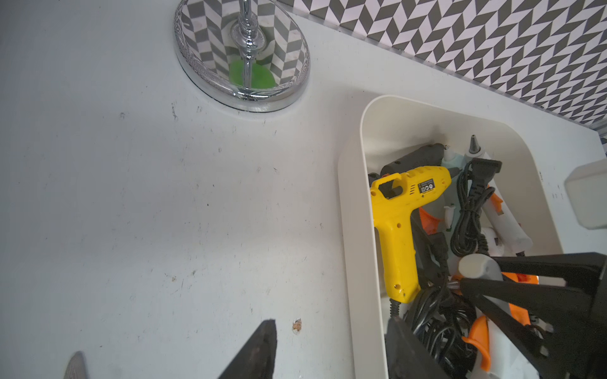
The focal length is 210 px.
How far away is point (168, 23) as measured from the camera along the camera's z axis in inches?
9.67

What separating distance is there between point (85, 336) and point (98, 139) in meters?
0.152

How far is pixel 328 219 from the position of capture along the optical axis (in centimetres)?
24.4

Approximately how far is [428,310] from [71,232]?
31.6 centimetres

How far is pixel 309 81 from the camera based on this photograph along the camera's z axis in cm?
29.3

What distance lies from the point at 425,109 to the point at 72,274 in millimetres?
366

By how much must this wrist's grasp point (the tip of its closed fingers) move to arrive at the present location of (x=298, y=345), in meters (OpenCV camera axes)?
(-0.012, 0.083, 0.104)

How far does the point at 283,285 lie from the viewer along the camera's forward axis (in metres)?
0.209

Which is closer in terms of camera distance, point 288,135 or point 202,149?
point 202,149

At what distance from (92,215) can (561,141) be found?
84.3 cm

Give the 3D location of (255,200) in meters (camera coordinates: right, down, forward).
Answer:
(-0.058, 0.006, 0.223)

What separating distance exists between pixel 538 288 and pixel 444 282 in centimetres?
7.8

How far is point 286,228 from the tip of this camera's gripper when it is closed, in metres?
0.133

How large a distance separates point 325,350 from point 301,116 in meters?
0.246

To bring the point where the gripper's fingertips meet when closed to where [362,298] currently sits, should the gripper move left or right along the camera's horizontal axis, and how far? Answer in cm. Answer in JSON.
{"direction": "right", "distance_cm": 4.4}

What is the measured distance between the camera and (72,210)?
0.567ft

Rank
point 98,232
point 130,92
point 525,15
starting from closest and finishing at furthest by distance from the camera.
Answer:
point 98,232 < point 130,92 < point 525,15

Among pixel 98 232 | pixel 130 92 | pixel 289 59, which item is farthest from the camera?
pixel 289 59

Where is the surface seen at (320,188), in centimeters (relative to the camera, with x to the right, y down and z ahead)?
(1.1, -0.7, 25.1)

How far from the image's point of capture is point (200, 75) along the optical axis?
0.227 metres

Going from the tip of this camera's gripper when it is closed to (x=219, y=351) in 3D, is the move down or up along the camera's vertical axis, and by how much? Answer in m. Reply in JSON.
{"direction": "down", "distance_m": 0.074}

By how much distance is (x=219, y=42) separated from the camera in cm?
23.7

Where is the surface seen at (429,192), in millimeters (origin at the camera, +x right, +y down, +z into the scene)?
(123, -2, 221)

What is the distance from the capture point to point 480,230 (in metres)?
0.226

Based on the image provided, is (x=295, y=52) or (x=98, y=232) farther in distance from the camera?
(x=295, y=52)

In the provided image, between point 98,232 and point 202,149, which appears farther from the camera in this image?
point 202,149

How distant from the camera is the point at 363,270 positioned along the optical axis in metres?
0.184
